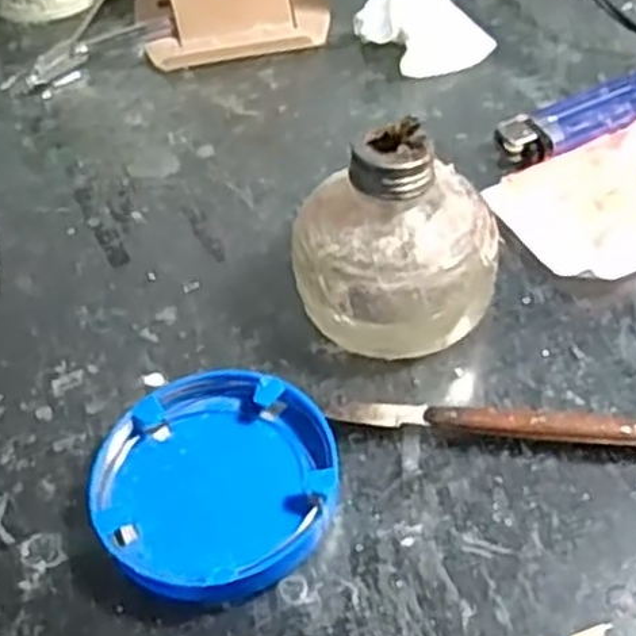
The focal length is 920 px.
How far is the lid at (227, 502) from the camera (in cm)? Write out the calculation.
Edges: (86, 491), (339, 491)
Physical size ≈ 8.5 cm
Apparent size = 339 − 86 = 253 px
Distance = focal length × physical size / apparent size = 920 × 8.5 / 253 = 30.9 cm
